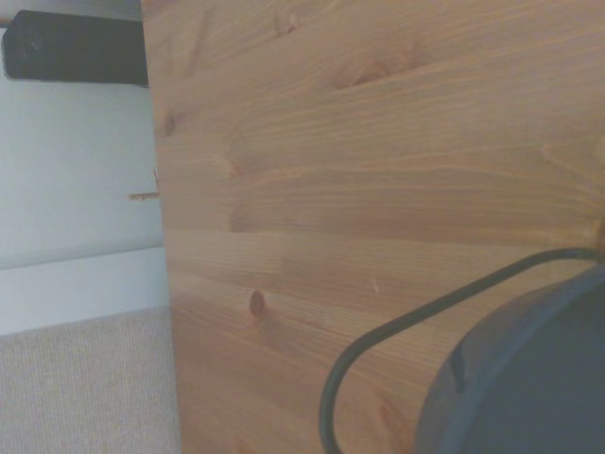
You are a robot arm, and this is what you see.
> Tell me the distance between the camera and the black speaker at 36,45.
Somewhere near 184.8 centimeters.
